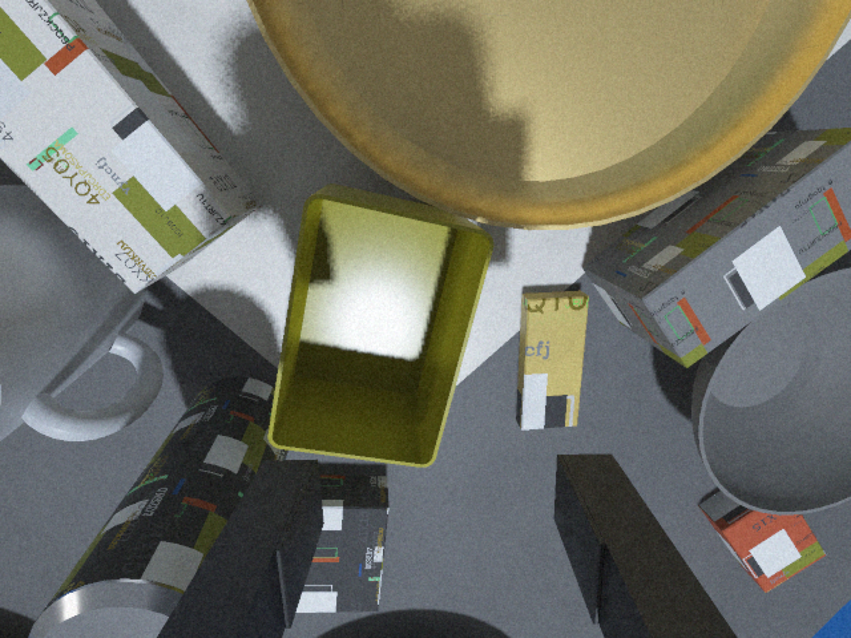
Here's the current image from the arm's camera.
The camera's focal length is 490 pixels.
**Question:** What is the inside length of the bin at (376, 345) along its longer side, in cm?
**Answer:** Approx. 10 cm.

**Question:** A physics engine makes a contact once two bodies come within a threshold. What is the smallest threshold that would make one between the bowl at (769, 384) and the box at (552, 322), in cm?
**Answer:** Approx. 5 cm.

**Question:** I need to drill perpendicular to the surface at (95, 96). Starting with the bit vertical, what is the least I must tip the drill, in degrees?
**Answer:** Approx. 0 degrees.

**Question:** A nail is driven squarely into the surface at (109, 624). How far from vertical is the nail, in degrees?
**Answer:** Approx. 0 degrees.

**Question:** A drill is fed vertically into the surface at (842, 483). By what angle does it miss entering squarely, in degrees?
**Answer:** Approx. 68 degrees.

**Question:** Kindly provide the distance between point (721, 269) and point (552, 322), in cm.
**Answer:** Approx. 8 cm.

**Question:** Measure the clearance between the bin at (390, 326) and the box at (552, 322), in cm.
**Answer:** Approx. 4 cm.

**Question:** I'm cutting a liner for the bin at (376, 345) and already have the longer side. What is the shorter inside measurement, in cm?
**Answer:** Approx. 7 cm.

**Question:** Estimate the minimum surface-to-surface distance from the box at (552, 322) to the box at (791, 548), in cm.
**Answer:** Approx. 12 cm.

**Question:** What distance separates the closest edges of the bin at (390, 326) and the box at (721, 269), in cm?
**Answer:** Approx. 7 cm.

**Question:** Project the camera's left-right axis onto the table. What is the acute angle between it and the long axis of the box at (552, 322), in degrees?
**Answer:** Approx. 89 degrees.

